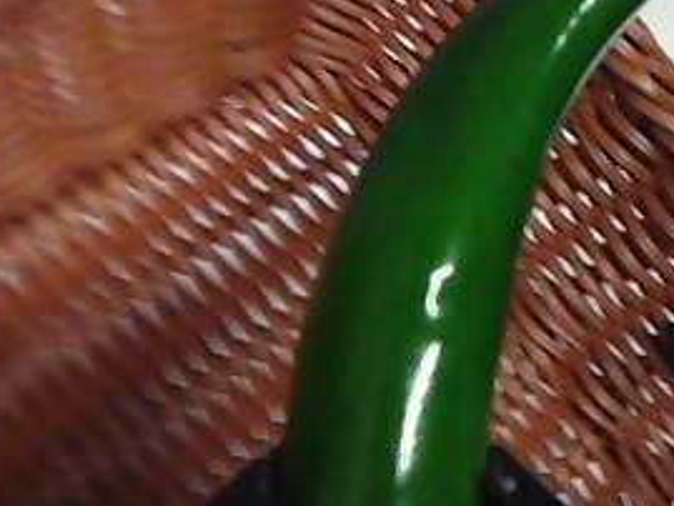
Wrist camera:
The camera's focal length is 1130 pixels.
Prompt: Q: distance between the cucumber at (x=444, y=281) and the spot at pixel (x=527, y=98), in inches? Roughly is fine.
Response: approx 1 in

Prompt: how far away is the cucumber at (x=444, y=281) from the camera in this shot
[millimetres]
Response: 115 mm or so.

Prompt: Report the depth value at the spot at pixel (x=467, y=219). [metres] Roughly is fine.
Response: Estimated at 0.12 m.

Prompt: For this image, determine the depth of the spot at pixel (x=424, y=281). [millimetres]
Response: Looks like 115 mm.

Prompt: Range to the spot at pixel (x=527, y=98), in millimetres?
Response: I'd estimate 126 mm.

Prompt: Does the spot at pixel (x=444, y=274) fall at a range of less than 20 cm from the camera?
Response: yes

